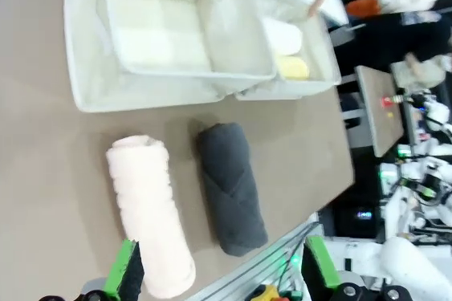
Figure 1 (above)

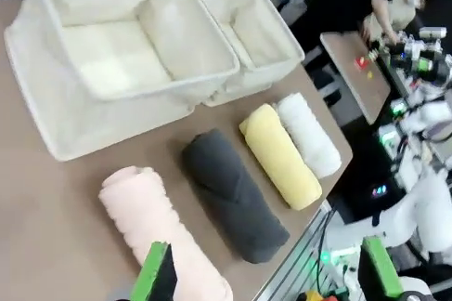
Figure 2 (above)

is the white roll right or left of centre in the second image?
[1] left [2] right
2
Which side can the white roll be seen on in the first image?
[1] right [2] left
2
